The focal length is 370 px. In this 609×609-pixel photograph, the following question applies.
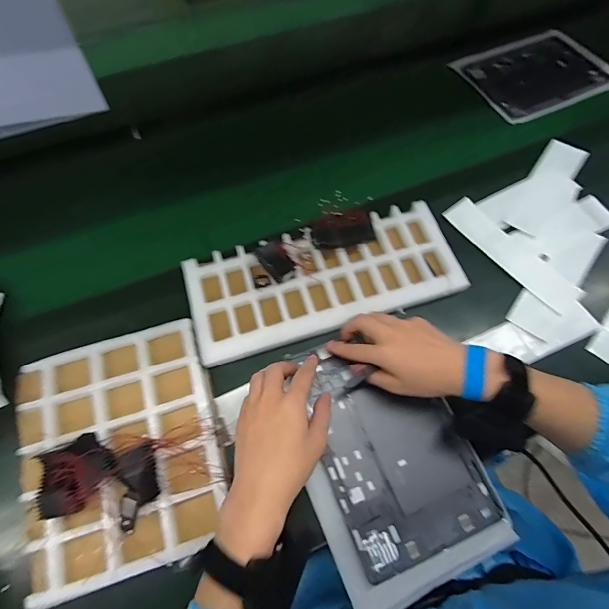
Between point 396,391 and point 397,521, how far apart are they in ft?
0.456

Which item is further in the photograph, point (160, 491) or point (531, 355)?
point (531, 355)

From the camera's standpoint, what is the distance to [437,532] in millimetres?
419

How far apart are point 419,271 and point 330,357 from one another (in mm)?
182

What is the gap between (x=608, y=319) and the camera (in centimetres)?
52.1

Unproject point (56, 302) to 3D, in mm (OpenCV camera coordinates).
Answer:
(-441, -6, 640)

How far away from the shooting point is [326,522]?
1.372 feet

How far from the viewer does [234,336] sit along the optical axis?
1.564ft

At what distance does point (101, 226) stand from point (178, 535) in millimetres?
552

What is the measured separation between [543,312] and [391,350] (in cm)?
25.4

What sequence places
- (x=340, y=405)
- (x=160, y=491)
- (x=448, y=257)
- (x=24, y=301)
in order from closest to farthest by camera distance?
(x=160, y=491), (x=340, y=405), (x=448, y=257), (x=24, y=301)

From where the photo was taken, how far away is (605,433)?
0.357 meters

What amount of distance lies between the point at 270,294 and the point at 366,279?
14.4 centimetres

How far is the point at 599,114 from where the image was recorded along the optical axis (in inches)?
31.16

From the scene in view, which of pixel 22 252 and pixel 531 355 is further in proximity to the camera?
pixel 22 252

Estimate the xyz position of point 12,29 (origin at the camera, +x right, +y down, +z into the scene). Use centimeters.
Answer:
(-38.8, -36.5, 45.8)

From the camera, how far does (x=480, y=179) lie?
685mm

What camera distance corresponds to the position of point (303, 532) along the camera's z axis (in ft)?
1.377

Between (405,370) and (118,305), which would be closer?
(405,370)

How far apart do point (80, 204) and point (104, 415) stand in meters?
0.427

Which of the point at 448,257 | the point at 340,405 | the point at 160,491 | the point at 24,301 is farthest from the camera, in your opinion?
the point at 24,301

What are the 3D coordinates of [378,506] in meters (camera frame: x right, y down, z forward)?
(0.081, 0.223, 0.426)

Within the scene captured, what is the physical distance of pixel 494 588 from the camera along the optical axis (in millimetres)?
374
